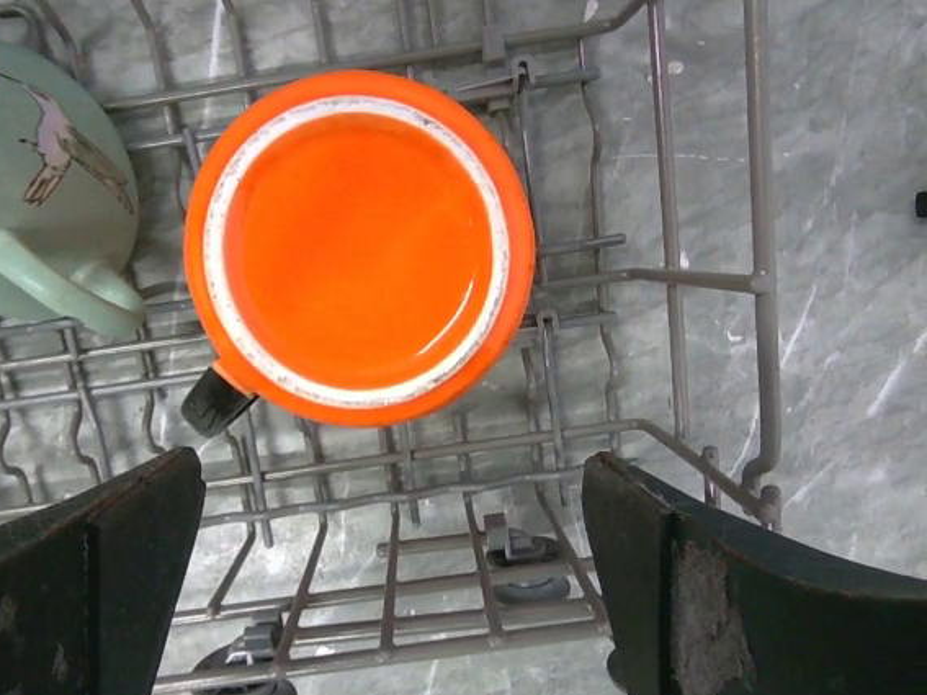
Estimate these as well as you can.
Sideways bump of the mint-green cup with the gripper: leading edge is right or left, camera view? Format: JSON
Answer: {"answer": "left"}
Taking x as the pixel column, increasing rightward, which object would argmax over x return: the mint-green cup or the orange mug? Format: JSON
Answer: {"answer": "the orange mug"}
